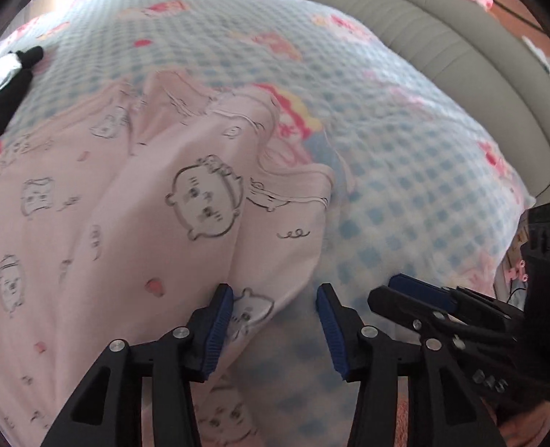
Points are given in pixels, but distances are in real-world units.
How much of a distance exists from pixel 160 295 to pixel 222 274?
0.119ft

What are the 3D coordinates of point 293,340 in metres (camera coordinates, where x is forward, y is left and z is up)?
(0.122, -0.011, -0.070)

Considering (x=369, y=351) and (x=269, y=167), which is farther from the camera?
(x=269, y=167)

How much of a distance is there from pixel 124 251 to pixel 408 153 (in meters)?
0.321

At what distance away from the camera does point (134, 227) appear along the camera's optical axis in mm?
94

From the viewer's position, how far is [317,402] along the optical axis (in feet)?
0.354

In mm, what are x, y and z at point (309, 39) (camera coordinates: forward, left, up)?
(380, -77, 416)

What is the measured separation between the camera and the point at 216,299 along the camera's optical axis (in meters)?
0.100

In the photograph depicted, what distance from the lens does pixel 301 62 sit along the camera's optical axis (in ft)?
1.150

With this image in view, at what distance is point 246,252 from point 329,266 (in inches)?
2.40

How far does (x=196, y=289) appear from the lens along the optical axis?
11.1cm

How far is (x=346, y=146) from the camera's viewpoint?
23.5 cm

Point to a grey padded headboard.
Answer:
(478, 73)

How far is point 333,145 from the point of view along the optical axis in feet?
0.744

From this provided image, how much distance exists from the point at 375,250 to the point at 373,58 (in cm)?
49.5

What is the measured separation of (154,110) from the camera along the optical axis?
16.5 cm

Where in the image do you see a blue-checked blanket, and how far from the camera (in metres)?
(405, 193), 0.224 metres

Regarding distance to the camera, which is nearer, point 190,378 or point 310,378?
point 190,378
